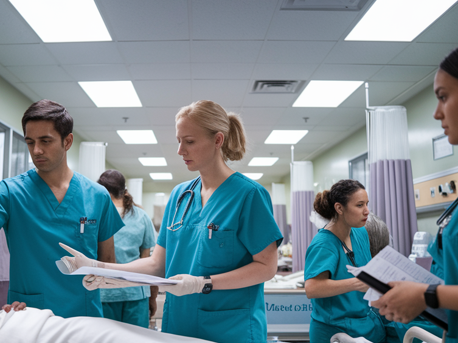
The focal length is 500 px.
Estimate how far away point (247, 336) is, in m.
1.650
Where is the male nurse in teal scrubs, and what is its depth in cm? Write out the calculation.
Position in the image: (44, 219)
Opposite edges: (39, 307), (50, 101)
Size in pixels = √((50 − 39)² + (307 − 101)²) = 206 px
Actual size ≈ 76.6 cm
Depth = focal length × actual size / size in pixels = 500 × 76.6 / 206 = 185.9 cm
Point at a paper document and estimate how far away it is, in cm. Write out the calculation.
Position in the image: (118, 276)
Opposite edges: (56, 265), (177, 282)
Size in pixels = √((177 − 56)² + (282 − 265)²) = 122 px
Actual size ≈ 34.8 cm
Depth = focal length × actual size / size in pixels = 500 × 34.8 / 122 = 142.6 cm
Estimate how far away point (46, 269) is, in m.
1.847
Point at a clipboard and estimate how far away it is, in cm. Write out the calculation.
Position in the image: (427, 313)
Opposite edges: (358, 274), (447, 323)
Size in pixels = √((447 − 358)² + (323 − 274)²) = 102 px
Actual size ≈ 22.8 cm
Depth = focal length × actual size / size in pixels = 500 × 22.8 / 102 = 111.8 cm
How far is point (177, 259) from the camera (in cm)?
173.4
